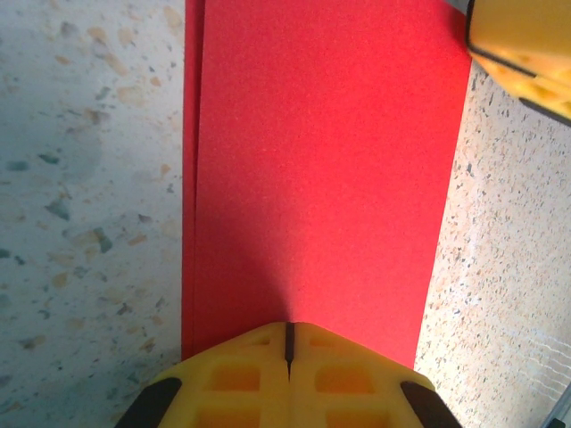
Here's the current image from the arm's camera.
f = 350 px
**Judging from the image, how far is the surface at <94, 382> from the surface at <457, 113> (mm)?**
132 millimeters

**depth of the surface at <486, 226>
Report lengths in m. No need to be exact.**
0.16 meters

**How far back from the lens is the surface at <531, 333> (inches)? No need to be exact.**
10 inches

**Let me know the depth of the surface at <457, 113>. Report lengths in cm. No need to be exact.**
12 centimeters

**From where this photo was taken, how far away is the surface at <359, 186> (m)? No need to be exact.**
0.10 meters

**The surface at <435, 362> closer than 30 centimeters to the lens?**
yes

